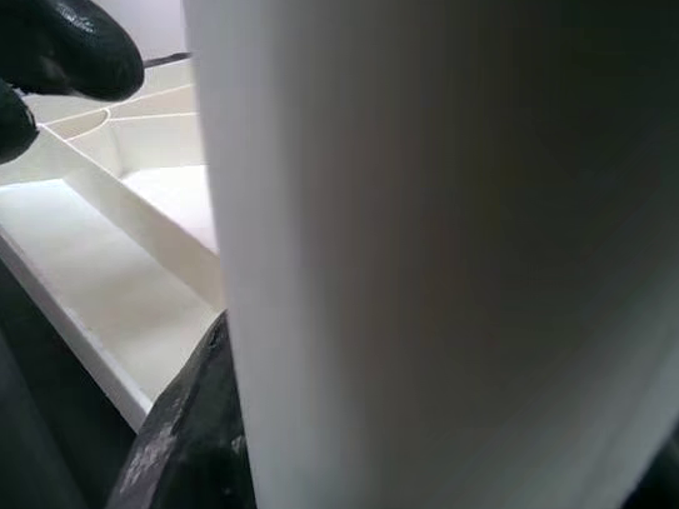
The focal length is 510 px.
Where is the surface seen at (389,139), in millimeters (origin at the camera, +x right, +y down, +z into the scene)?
(4, -10, 42)

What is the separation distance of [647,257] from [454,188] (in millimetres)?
19

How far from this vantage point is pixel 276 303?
2.17 inches

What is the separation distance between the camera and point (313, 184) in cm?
4.6

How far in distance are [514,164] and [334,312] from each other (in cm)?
2.3

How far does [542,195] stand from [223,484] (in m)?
0.049

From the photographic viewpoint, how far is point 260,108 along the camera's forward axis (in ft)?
0.149

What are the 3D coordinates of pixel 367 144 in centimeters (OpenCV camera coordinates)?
(0.2, -0.9, 4.2)

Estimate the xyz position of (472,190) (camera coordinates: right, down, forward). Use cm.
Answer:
(1.1, -0.5, 4.3)

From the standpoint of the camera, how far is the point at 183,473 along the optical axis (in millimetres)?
58

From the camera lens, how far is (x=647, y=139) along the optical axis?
0.039 meters

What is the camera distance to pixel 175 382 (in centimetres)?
6.7

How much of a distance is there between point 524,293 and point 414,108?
0.068ft

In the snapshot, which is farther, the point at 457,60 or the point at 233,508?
the point at 233,508

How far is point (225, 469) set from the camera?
62 millimetres

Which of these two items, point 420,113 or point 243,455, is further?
point 243,455

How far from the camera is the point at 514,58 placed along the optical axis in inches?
1.46

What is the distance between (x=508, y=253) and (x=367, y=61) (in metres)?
0.021

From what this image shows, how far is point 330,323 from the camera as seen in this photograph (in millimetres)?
53
